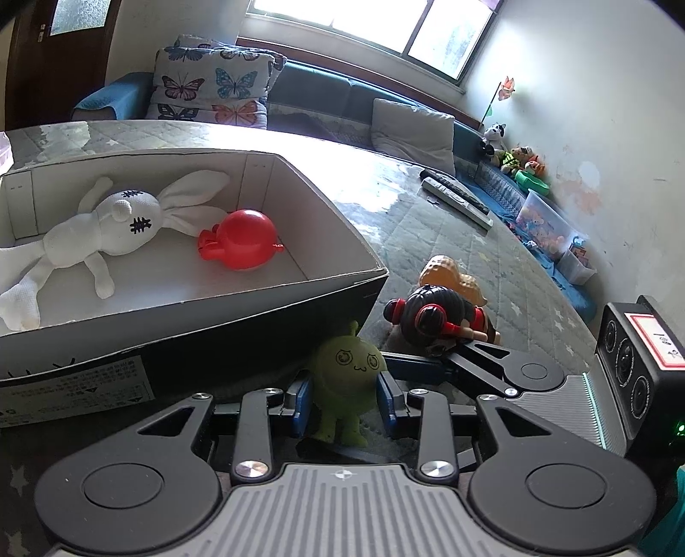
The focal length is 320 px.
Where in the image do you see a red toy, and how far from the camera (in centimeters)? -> (244,244), 22.0 centimeters
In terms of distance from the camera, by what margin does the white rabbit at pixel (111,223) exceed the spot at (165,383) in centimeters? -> Approximately 4.3 centimeters.
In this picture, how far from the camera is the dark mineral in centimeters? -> Not in the image.
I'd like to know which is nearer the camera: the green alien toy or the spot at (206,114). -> The green alien toy.
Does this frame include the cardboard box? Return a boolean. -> True
